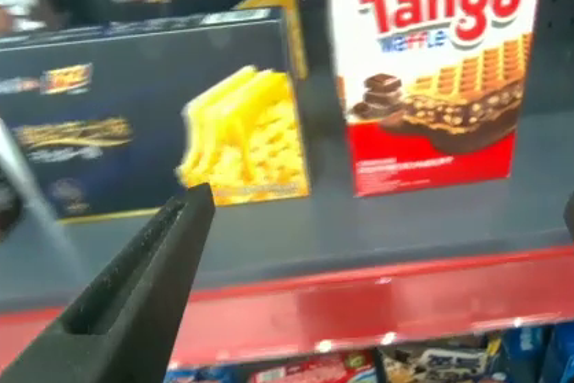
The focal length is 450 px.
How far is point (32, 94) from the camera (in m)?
0.232
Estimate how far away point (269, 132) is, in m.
0.252
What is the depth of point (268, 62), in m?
0.228
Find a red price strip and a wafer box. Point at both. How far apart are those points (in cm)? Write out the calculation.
Red price strip: pixel (367, 306), depth ≈ 23.5 cm
Wafer box: pixel (435, 78), depth ≈ 23.7 cm
Gap across the image ≈ 12.4 cm
Depth gap = 23.7 - 23.5 = 0.2 cm
Distance = √(gap across the image² + depth gap²) = √(12.4² + 0.2²) = 12.4 cm
